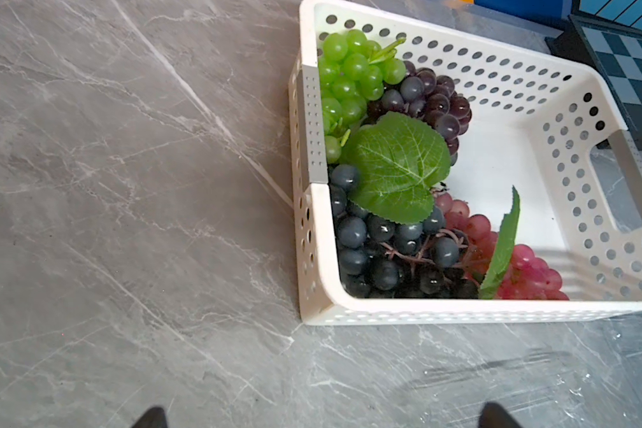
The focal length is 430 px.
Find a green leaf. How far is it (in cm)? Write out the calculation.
Location: (398, 153)
Endpoints: (373, 212), (414, 120)
Apparent size = √((414 - 373)² + (212 - 120)²) = 101 px
True size ≈ 6.9 cm
Depth = focal length · true size / apparent size = 430 · 6.9 / 101 = 29.4 cm
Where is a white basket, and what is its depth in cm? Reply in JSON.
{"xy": [542, 100], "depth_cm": 42.8}
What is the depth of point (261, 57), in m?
0.370
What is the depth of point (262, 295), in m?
0.282
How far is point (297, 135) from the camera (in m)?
0.315
